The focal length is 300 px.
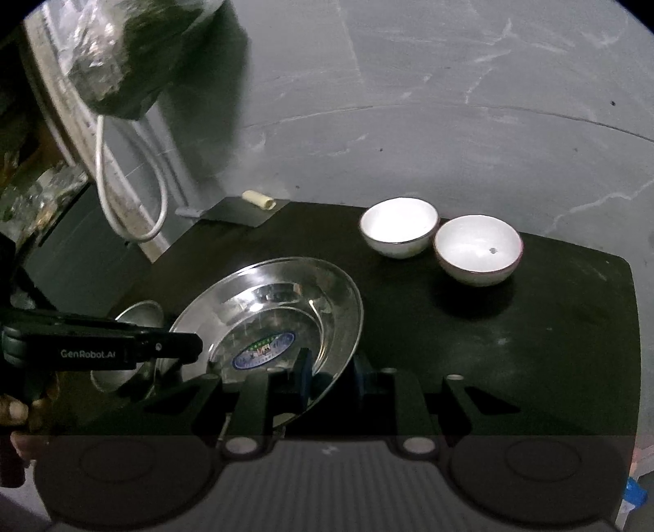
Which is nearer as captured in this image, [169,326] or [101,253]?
[169,326]

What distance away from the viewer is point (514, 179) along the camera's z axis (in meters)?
0.268

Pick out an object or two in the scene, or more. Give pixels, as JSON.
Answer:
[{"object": "white cable", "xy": [101, 173]}]

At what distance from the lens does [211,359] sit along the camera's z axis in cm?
20.1

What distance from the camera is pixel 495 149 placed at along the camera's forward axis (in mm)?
257

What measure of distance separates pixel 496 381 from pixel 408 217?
0.207 meters

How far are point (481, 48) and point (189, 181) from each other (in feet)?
2.131

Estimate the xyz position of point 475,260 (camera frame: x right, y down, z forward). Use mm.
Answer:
(147, -27, 284)

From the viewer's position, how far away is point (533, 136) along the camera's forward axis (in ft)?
0.727

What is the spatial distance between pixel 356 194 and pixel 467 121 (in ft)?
0.633

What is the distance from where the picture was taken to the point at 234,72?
0.346 m

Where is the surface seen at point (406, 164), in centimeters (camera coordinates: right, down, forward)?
(9.0, -14.5, 33.5)

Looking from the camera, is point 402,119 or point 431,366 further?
point 402,119

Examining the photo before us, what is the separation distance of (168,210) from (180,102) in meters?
0.346

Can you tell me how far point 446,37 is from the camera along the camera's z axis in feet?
0.643

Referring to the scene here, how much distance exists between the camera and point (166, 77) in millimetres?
323

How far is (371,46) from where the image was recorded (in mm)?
241

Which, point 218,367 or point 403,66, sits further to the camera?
point 403,66
